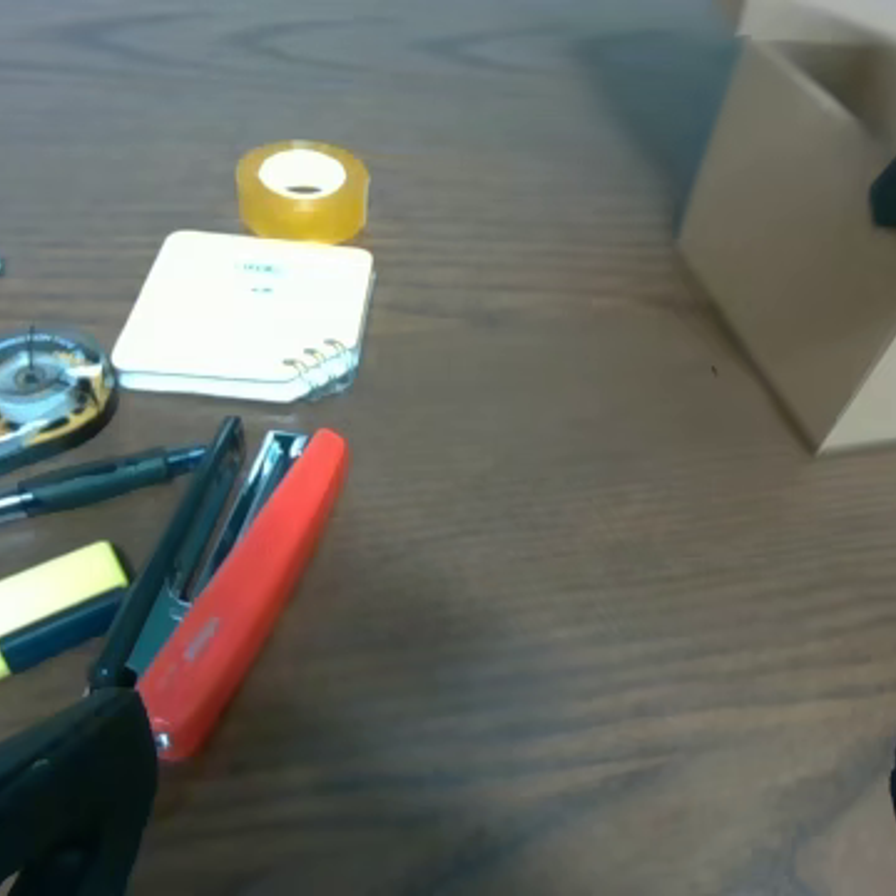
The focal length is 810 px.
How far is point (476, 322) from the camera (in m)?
0.329
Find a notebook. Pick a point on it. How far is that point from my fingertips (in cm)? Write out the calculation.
Where the fingertips would meet: pixel (509, 734), depth ≈ 9.5 cm
Notebook: pixel (245, 324), depth ≈ 28.8 cm
Forward = object depth − fingertip depth = 28.8 − 9.5 = 19.3 cm
Right of the fingertips ≈ -9.6 cm
Down from the fingertips ≈ -7.8 cm
Straight-line distance = √(forward² + right² + down²) = √(19.3² + (-9.6)² + (-7.8)²) = 22.9 cm
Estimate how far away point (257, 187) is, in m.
0.329
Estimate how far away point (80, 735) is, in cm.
8.2
